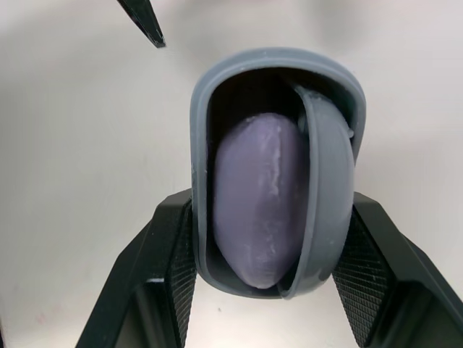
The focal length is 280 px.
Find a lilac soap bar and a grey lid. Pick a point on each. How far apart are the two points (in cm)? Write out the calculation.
Lilac soap bar: at (254, 196), depth ≈ 5.9 cm
Grey lid: at (328, 196), depth ≈ 5.8 cm
Difference across the image ≈ 1.5 cm
Depth difference = 5.9 - 5.8 = 0.1 cm
Straight-line distance = √(difference across the image² + depth difference²) = √(1.5² + 0.1²) = 1.5 cm
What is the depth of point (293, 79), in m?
0.062
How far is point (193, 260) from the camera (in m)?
0.073
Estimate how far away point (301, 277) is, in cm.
6.4
